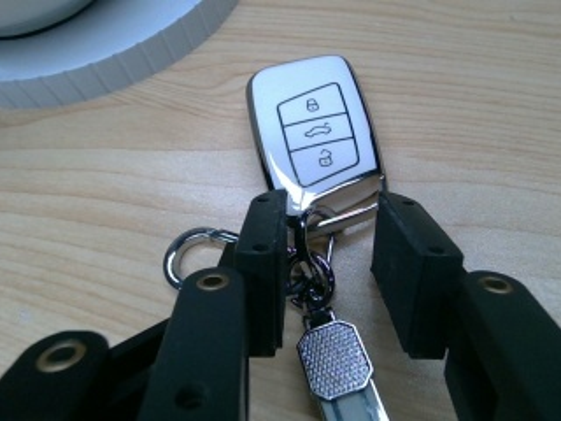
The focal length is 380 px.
Range to the surface at (32, 192)? Answer in a sentence. The estimated depth of the surface at (32, 192) from the camera is 145 mm.
Say the depth of the surface at (48, 169). Answer in a sentence. Measured from the camera, the surface at (48, 169) is 149 mm away.
Tell me the distance between the camera and the surface at (114, 46). Answer in a sentence. From where the picture was taken, the surface at (114, 46) is about 156 mm away.
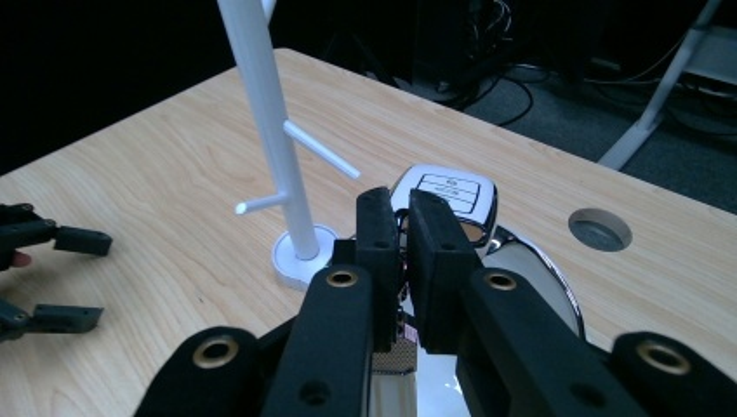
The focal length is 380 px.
Range to the surface at (383, 212)? Answer in a sentence. The estimated depth of the surface at (383, 212) from the camera is 95 mm.
Say the depth of the surface at (534, 59). Answer in a sentence. Measured from the camera, the surface at (534, 59) is 1786 mm away.
Tell me the distance between the camera and the surface at (635, 317). Answer in a sentence. From where the picture was taken, the surface at (635, 317) is about 267 mm away.
